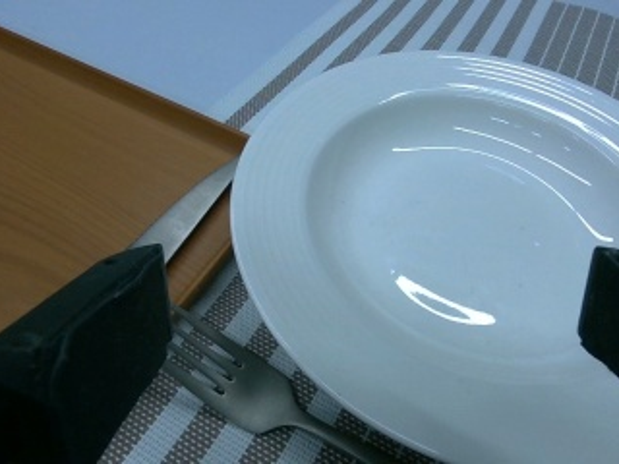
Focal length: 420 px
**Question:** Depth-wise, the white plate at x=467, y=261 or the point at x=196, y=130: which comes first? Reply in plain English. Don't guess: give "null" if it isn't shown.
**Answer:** The white plate at x=467, y=261 sits closer.

